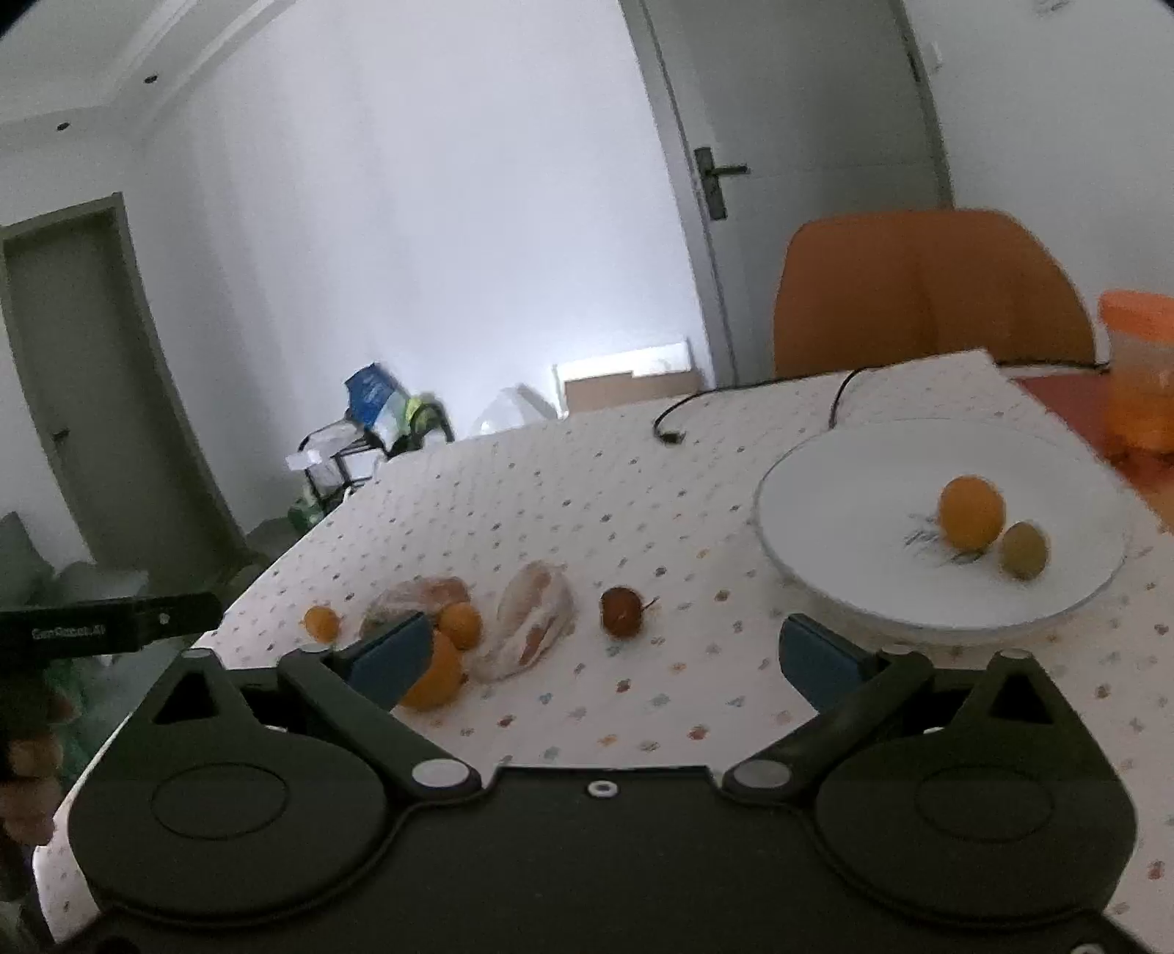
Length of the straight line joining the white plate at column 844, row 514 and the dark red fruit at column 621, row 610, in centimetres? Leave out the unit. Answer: 13.7
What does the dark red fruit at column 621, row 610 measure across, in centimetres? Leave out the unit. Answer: 2.2
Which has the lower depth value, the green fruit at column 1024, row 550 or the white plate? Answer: green fruit
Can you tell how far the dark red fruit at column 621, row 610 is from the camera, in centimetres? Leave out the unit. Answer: 25.9
